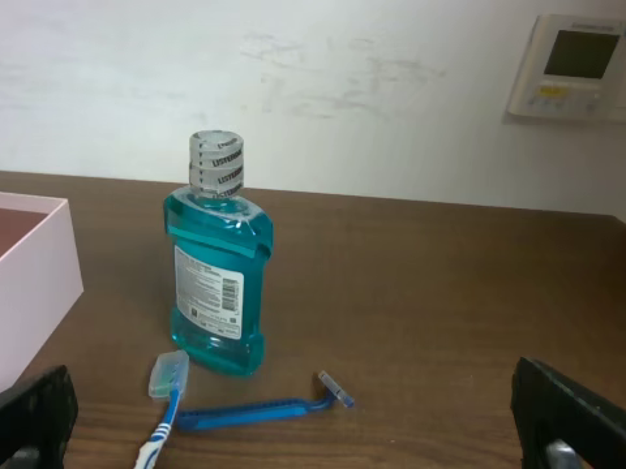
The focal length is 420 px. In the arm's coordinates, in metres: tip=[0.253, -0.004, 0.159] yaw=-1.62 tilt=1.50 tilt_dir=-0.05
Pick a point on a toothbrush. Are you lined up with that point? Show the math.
Toothbrush: pixel (170, 373)
Where the gripper would land, going straight down: below the picture
Error right in the picture ~ -0.064 m
Error up in the picture ~ 0.149 m
Picture right, in the arm's axes = (cos(yaw), sin(yaw)) = (cos(-1.62), sin(-1.62)) = (-0.049, -0.999)
Picture up, in the arm's axes = (-sin(yaw), cos(yaw)) = (0.999, -0.049)
Move = error right * picture right + error up * picture up = -0.064 * (-0.049, -0.999) + 0.149 * (0.999, -0.049) = (0.152, 0.057) m
Target = tip + move = (0.253, -0.004) + (0.152, 0.057) = (0.405, 0.053) m
Distance to move = sqrt(0.152**2 + 0.057**2) = 0.162 m
Lined up (within 0.02 m)? 0.162 >= 0.02, so no
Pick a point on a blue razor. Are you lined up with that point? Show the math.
Blue razor: pixel (208, 418)
Where the gripper would land, going straight down: below the picture
Error right in the picture ~ -0.033 m
Error up in the picture ~ 0.114 m
Picture right, in the arm's axes = (cos(yaw), sin(yaw)) = (cos(-1.62), sin(-1.62)) = (-0.049, -0.999)
Picture up, in the arm's axes = (-sin(yaw), cos(yaw)) = (0.999, -0.049)
Move = error right * picture right + error up * picture up = -0.033 * (-0.049, -0.999) + 0.114 * (0.999, -0.049) = (0.116, 0.027) m
Target = tip + move = (0.253, -0.004) + (0.116, 0.027) = (0.369, 0.023) m
Distance to move = sqrt(0.116**2 + 0.027**2) = 0.119 m
Lined up (within 0.02 m)? 0.119 >= 0.02, so no
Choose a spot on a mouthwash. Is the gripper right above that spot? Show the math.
Mouthwash: pixel (219, 227)
Where the gripper would land, going straight down: below the picture
Error right in the picture ~ -0.033 m
Error up in the picture ~ 0.157 m
Picture right, in the arm's axes = (cos(yaw), sin(yaw)) = (cos(-1.62), sin(-1.62)) = (-0.049, -0.999)
Picture up, in the arm's axes = (-sin(yaw), cos(yaw)) = (0.999, -0.049)
Move = error right * picture right + error up * picture up = -0.033 * (-0.049, -0.999) + 0.157 * (0.999, -0.049) = (0.158, 0.025) m
Target = tip + move = (0.253, -0.004) + (0.158, 0.025) = (0.411, 0.021) m
Distance to move = sqrt(0.158**2 + 0.025**2) = 0.160 m
Lined up (within 0.02 m)? 0.160 >= 0.02, so no
